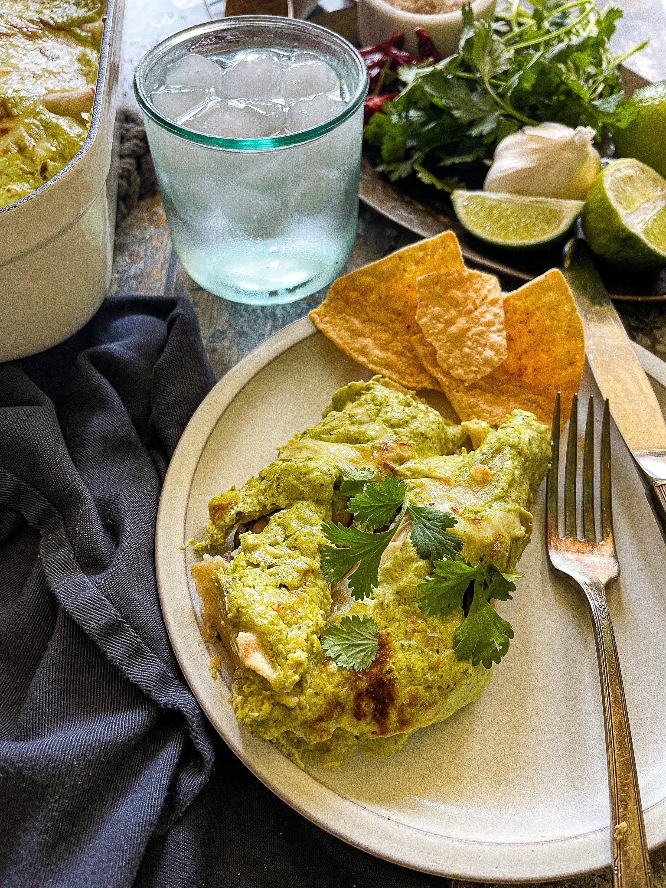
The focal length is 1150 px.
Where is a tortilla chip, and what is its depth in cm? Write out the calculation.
Location: (526, 359)
Endpoints: (461, 419), (576, 307)
Size in the image = sqrt((576 - 461)^2 + (419 - 307)^2) = 161 px
True size ≈ 6.2 cm
Distance = focal length * true size / size in the image = 1150 * 6.2 / 161 = 44.3 cm
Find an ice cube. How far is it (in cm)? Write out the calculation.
Location: (239, 120)
Endpoints: (187, 121), (283, 119)
Size in the image = sqrt((283 - 187)^2 + (121 - 119)^2) = 96 px
True size ≈ 3.7 cm
Distance = focal length * true size / size in the image = 1150 * 3.7 / 96 = 44.3 cm
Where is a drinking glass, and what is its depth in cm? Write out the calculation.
Location: (259, 181)
Endpoints: (243, 16), (272, 304)
Size in the image = sqrt((272 - 243)^2 + (304 - 16)^2) = 289 px
True size ≈ 11.4 cm
Distance = focal length * true size / size in the image = 1150 * 11.4 / 289 = 45.4 cm
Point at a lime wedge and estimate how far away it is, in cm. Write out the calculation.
Location: (513, 217)
Endpoints: (456, 212), (574, 221)
Size in the image = sqrt((574 - 456)^2 + (221 - 212)^2) = 118 px
True size ≈ 5.1 cm
Distance = focal length * true size / size in the image = 1150 * 5.1 / 118 = 49.7 cm
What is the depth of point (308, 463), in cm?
39.4
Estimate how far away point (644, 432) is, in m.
0.435
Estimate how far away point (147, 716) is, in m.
0.375
